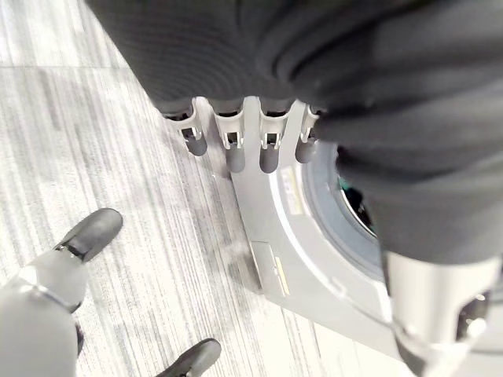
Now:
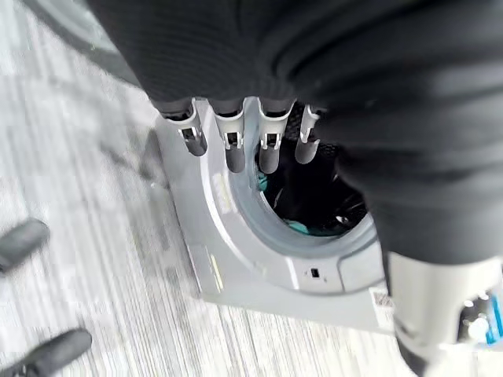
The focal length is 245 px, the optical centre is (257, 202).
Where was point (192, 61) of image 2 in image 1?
on the gripper
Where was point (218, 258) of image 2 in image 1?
[283, 261]
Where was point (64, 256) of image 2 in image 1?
[134, 251]
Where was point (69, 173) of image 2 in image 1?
[135, 168]
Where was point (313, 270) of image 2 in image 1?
hidden
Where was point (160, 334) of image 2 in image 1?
[224, 329]
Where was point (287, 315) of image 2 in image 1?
[370, 344]
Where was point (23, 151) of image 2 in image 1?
[91, 147]
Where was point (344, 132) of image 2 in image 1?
on the gripper
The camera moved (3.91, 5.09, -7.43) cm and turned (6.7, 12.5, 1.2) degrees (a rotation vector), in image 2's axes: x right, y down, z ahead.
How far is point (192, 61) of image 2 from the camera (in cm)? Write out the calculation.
Match in image 1: it moves with the camera, so can't triangulate
Estimated depth ≈ 6.9 cm
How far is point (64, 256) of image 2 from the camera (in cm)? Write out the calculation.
Match in image 1: (134, 251)
Lens distortion: small
With the camera's turn undone = (134, 251) rotated by (-6.7, -12.5, -1.2) degrees = (53, 296)
Disparity in y = 296 - 256 = 40 px
Pixels from centre = 296 - 202 = 94 px
Depth = (focal length × move down - pixels from centre × move ahead) / disparity = (245 × 5.09 - 94 × (-7.43)) / 40 = (1247.05 - (-698.42)) / 40 = 1945.47 / 40 = 48.6 cm
